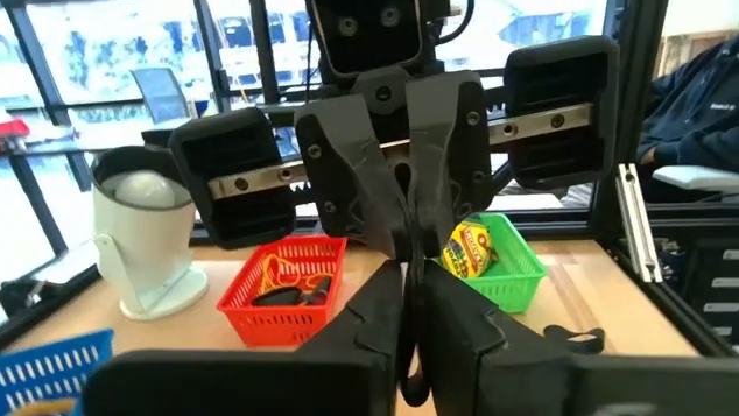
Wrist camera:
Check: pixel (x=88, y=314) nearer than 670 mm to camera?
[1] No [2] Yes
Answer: 2
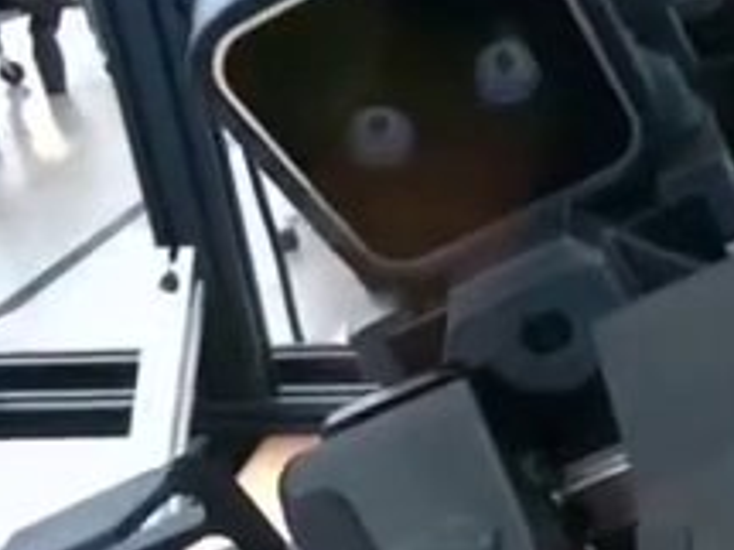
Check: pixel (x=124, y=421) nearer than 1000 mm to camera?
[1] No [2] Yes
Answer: 2
